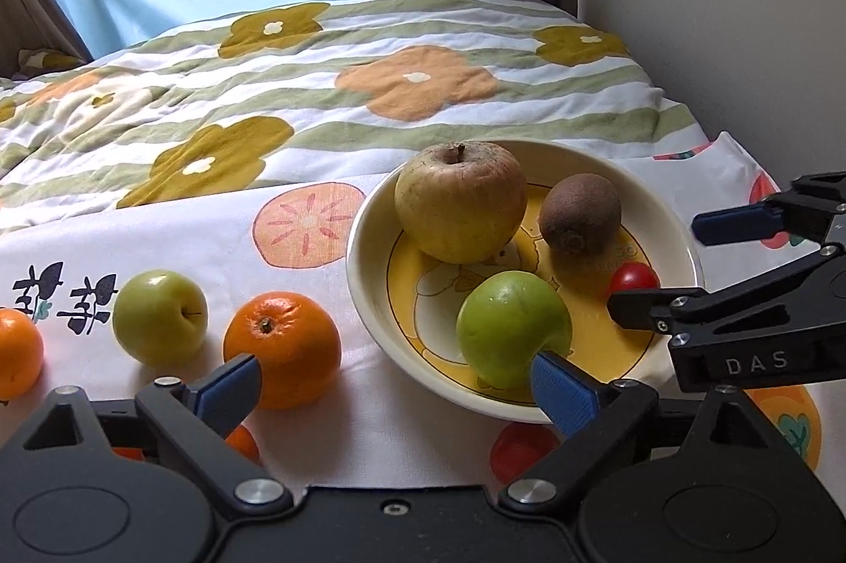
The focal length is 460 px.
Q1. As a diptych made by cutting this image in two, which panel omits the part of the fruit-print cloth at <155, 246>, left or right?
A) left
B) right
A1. B) right

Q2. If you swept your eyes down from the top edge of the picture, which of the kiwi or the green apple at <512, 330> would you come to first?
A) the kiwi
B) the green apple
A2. A) the kiwi

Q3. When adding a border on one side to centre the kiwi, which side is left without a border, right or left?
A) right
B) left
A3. B) left

